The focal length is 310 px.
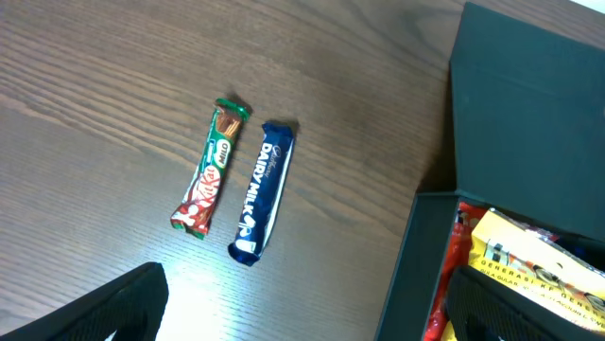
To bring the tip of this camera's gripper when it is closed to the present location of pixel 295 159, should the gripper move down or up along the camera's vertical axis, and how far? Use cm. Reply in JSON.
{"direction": "up", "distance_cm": 4.6}

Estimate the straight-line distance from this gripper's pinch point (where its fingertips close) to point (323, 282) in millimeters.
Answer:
250

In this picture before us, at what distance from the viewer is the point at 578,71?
37.0cm

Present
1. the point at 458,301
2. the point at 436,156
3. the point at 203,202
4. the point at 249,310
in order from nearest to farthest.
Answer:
the point at 458,301, the point at 203,202, the point at 249,310, the point at 436,156

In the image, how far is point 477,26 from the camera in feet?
1.195

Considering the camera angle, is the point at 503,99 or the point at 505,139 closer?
the point at 505,139

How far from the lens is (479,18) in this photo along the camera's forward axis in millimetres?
366

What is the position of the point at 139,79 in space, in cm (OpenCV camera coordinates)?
(-17.8, -9.9, 32.8)

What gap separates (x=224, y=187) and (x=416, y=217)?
8.31 inches

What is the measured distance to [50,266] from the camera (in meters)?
0.308

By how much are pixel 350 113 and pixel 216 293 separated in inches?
9.49

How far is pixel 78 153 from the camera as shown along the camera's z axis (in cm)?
31.8

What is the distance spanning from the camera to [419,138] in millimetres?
349

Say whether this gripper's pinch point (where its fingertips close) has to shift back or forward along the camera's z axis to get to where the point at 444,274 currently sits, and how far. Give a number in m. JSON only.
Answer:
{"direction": "forward", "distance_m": 0.181}

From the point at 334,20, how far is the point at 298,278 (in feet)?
0.953

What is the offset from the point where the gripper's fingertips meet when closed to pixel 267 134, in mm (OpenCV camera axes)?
(-37, -70, 218)

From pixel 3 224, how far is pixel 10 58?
173 millimetres

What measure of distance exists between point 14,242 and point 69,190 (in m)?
0.072

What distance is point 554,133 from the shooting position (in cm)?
33.0

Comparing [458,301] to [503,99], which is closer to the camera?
[458,301]

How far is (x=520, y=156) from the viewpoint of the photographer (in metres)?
0.301

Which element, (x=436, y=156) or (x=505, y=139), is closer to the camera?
(x=505, y=139)

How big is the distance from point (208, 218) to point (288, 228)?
0.084 metres

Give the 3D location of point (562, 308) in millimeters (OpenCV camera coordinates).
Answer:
(205, 109, 241)

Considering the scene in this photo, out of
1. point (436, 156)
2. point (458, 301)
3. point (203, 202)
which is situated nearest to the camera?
point (458, 301)

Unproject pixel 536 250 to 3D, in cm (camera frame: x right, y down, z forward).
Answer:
(20.0, 6.9, 26.2)

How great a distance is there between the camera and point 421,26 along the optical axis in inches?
14.17
